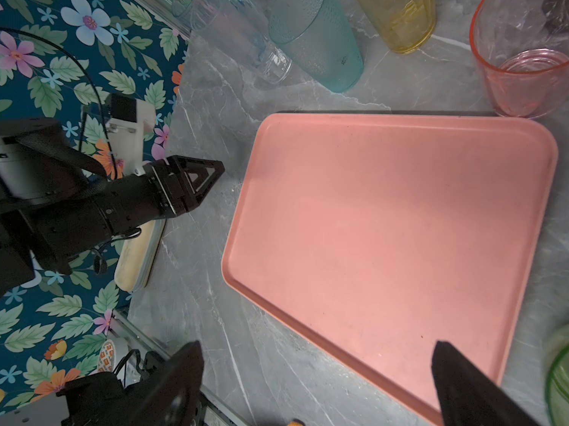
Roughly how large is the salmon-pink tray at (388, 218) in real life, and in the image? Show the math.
Actual size ≈ 38.3 cm
Edge pixels: (236, 210), (526, 284)
Size in the image = √((526 - 236)² + (284 - 210)²) = 299 px
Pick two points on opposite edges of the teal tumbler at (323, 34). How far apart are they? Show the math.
Actual size ≈ 7.8 cm
Edge pixels: (284, 53), (348, 23)
Size in the image = √((348 - 284)² + (53 - 23)²) = 71 px
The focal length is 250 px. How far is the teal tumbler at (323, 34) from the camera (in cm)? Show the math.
Depth = focal length · actual size / size in the image = 250 · 7.8 / 71 = 27.5 cm
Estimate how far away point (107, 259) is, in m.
0.64
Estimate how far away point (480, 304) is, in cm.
23.0
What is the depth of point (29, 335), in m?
0.55
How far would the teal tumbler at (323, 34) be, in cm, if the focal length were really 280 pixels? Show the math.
Depth = focal length · actual size / size in the image = 280 · 7.8 / 71 = 30.8 cm
